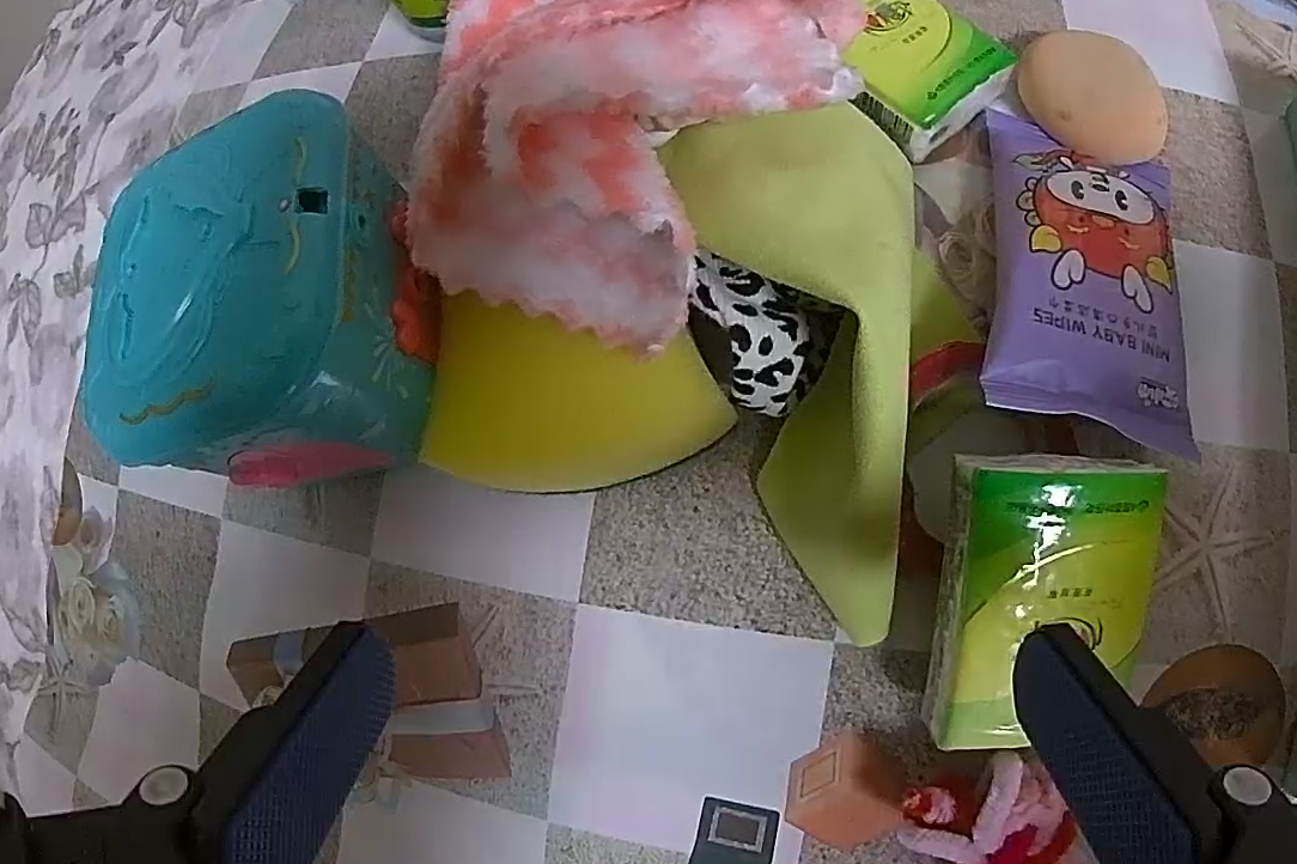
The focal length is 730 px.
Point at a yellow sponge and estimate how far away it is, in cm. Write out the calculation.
Pixel: (560, 412)
Edges: (436, 386), (731, 430)
Apparent size = √((731 − 436)² + (430 − 386)²) = 298 px
Real size ≈ 7.3 cm
Depth = focal length × real size ÷ apparent size = 730 × 7.3 ÷ 298 = 17.9 cm
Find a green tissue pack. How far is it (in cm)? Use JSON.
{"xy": [925, 59], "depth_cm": 18.1}
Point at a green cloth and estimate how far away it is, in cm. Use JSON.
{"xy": [872, 326], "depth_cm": 13.3}
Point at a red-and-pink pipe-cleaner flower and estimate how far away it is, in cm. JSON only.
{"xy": [1003, 855], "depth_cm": 13.6}
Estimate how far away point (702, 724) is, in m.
0.174
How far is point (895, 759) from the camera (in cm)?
16.4
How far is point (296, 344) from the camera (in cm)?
12.4
